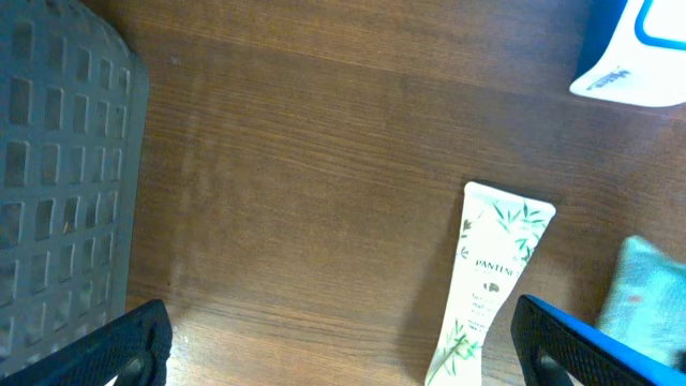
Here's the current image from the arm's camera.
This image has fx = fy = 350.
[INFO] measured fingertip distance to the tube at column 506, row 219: 0.244m
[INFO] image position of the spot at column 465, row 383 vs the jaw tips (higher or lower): lower
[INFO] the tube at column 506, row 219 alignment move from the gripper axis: right 0.138m and down 0.077m
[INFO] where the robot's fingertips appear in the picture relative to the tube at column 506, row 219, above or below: below
